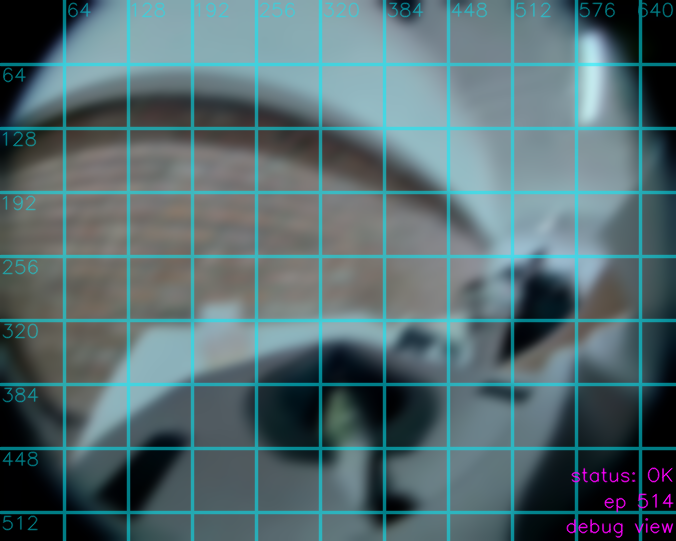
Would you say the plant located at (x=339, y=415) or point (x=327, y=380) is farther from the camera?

The plant located at (x=339, y=415).

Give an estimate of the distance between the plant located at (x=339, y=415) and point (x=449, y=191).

1045 millimetres.

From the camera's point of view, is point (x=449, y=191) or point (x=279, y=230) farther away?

Point (x=449, y=191).

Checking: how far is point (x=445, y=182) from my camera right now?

682 millimetres.

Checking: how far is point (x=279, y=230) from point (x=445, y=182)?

847 millimetres.

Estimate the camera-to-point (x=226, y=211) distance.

374 millimetres.

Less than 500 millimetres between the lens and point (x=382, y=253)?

No.

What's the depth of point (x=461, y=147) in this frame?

775 millimetres.

